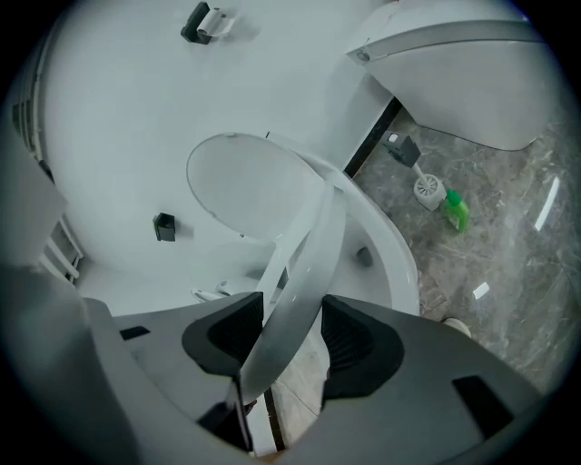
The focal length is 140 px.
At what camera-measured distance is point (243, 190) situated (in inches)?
16.71

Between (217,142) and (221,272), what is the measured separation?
4.111 ft

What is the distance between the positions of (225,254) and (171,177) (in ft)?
2.347

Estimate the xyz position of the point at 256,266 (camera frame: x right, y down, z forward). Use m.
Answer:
(-0.342, 0.367, 1.285)

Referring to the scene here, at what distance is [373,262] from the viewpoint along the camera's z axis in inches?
17.60

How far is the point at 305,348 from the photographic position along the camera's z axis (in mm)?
825

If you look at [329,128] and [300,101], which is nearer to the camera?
[300,101]

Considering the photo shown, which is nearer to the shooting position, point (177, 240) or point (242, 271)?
point (177, 240)

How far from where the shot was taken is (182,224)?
0.798 m

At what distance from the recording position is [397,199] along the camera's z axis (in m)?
0.545

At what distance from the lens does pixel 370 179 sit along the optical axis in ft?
2.286

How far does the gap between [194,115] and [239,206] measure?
0.497 m

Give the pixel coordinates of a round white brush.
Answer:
[427, 187]

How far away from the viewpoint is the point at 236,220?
486 millimetres

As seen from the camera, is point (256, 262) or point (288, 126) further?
point (256, 262)

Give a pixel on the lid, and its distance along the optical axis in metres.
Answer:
(245, 187), 0.419 metres

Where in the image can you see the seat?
(305, 272)

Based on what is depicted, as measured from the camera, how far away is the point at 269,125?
1.803ft

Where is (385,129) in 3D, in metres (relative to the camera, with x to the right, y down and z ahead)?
(0.558, -0.593, 0.617)

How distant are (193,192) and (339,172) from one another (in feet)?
1.604
